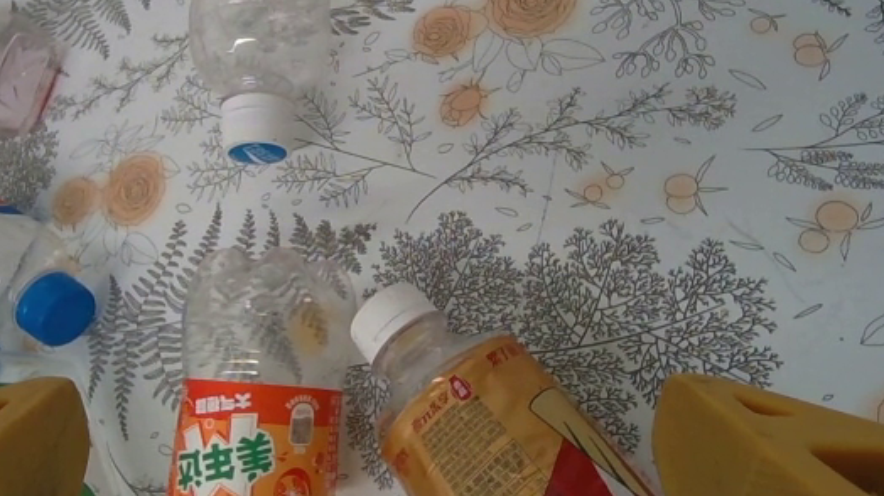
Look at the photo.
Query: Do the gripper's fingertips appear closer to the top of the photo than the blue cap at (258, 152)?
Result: No.
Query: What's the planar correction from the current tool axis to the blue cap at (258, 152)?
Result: To line the gripper up with the blue cap at (258, 152) in its own frame, it should move 0.045 metres to the left and 0.046 metres down.
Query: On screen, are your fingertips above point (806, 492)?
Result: Yes.
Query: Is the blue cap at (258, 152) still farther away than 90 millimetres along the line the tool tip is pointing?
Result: Yes
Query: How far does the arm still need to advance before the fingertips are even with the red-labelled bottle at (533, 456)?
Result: 0.056 metres more.
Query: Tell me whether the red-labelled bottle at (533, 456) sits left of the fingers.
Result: No
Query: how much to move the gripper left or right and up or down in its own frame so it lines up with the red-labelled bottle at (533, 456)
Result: Go 0.044 metres to the right and 0.076 metres down.
